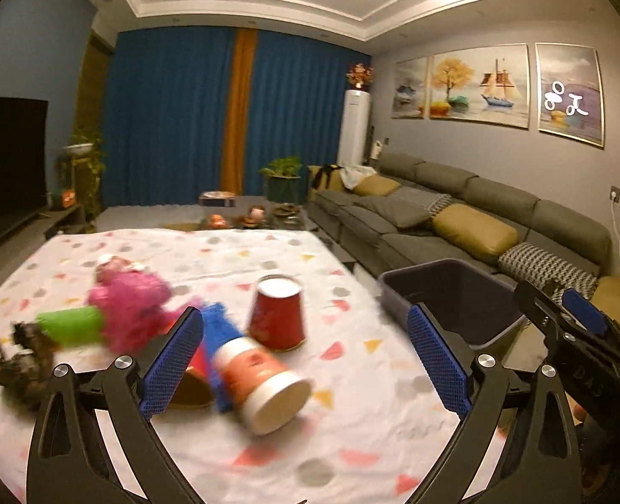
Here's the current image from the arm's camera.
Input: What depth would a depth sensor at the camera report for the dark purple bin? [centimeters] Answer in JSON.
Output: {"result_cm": 49.6}
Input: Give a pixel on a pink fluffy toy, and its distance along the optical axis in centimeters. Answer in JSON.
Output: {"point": [133, 303], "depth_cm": 19.8}
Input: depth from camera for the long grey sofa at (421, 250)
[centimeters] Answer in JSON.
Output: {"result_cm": 143.3}
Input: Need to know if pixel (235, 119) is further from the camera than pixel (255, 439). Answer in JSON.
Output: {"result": true}
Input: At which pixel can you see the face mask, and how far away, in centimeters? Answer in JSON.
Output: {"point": null, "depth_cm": null}
